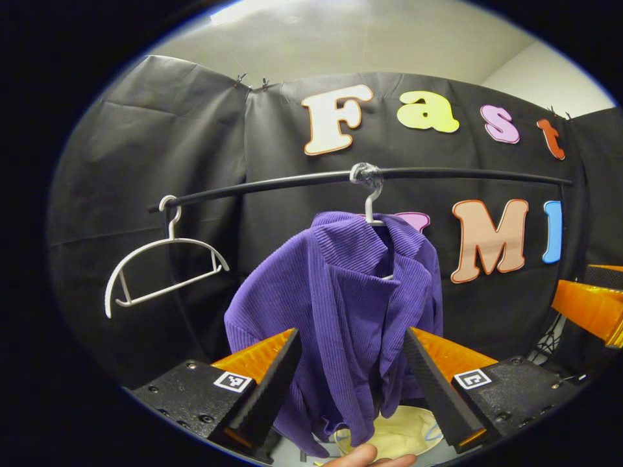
Tell me the distance from the viewpoint to the rail at (455,174). (in mm) Answer in JSON. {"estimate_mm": 236}
please estimate depth for the point at (381,267)
(in mm) Answer in JSON. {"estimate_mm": 253}
How far away from the viewer does the point at (311,293) sit (mm)? Answer in JSON. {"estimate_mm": 207}
What is the depth value of the point at (472,370) (mm)? Answer in JSON. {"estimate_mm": 55}
Determine the additional camera distance of the point at (308,267) over the point at (268,345). (in mm) Answer in JSON. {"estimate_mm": 93}
Given 100 mm, is the point at (320,259) nearer the camera than that? Answer in JSON. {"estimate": false}
Depth of the point at (488,139) from the viewer (mm)? Answer in JSON. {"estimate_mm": 450}
need distance the rail at (455,174) to the point at (320,259)
(in mm) Answer in JSON. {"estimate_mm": 238}
